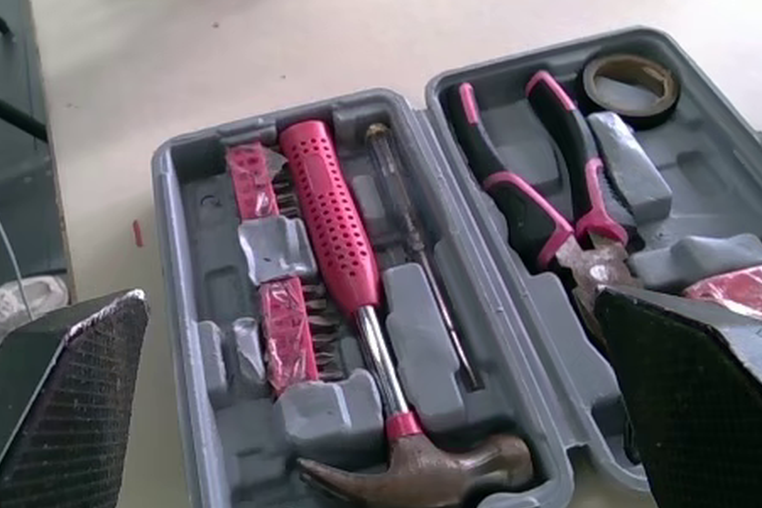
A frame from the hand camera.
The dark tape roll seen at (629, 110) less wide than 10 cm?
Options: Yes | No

Yes

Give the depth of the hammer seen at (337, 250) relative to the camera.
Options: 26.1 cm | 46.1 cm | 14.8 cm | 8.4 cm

26.1 cm

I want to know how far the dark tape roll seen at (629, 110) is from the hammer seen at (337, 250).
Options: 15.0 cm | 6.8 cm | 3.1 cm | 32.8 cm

15.0 cm

